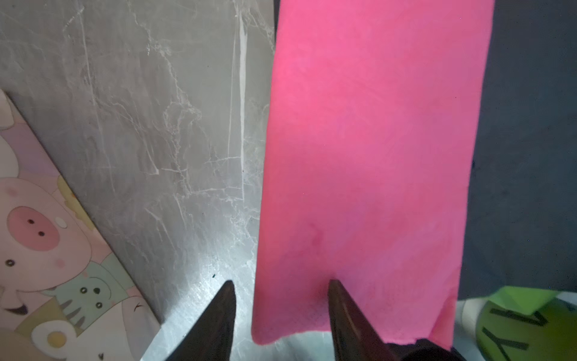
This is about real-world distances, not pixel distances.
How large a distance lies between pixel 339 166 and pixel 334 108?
2.6 centimetres

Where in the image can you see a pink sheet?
(368, 155)

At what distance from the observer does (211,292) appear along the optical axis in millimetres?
164

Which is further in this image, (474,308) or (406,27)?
(474,308)

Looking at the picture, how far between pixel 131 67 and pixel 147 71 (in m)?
0.012

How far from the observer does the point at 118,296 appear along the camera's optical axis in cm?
14.4

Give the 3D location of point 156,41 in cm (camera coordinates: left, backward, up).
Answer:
(9.7, -15.6, 9.6)

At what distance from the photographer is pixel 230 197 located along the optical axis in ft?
0.532

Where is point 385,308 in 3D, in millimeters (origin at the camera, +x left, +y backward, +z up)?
(-50, -97, -60)

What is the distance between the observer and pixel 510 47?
120 mm

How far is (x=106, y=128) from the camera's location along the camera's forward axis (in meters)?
0.157

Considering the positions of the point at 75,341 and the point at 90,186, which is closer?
the point at 75,341

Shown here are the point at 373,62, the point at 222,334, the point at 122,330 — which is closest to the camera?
the point at 222,334

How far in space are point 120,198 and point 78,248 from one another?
3.9cm

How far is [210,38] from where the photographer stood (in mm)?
158

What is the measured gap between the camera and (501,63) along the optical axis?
120 mm

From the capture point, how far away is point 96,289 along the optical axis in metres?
0.135

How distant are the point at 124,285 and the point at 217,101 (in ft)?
0.488
